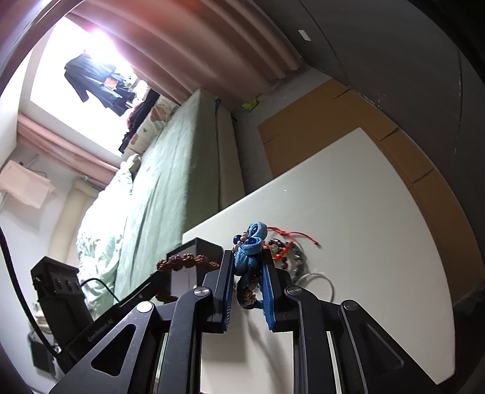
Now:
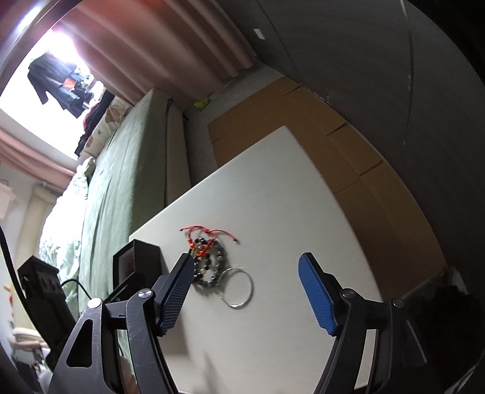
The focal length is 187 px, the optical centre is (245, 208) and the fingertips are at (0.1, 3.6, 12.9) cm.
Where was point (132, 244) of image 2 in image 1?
[193, 242]
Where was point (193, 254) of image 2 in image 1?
[268, 257]
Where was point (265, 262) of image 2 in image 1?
[349, 267]
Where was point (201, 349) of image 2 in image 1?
[262, 357]
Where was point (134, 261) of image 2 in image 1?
[194, 260]
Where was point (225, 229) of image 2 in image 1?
[304, 232]
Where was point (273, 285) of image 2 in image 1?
[355, 292]
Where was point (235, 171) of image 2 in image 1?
[308, 174]
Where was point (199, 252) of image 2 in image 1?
[275, 255]
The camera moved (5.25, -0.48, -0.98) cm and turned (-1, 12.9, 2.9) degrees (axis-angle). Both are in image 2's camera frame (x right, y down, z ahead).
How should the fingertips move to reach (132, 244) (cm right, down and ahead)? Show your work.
Match in image 1: (193, 242)
Lens distortion: too large to triangulate
Estimated depth ~ 29.1 cm
Right of the camera ~ -20.6 cm
Down from the camera ~ 6.5 cm
From the fingertips = (right, down, depth) - fingertips = (-20.6, 6.5, 29.1) - (0.1, 3.6, 12.9) = (-20.7, 2.9, 16.2) cm
Between the fingers? no
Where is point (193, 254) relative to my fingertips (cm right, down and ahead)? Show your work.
Match in image 1: (268, 257)
Lens distortion: too large to triangulate
Estimated depth ~ 26.5 cm
Right of the camera ~ -7.7 cm
Down from the camera ~ 6.9 cm
From the fingertips = (right, down, depth) - fingertips = (-7.7, 6.9, 26.5) - (0.1, 3.6, 12.9) = (-7.8, 3.3, 13.6) cm
Between the fingers? no
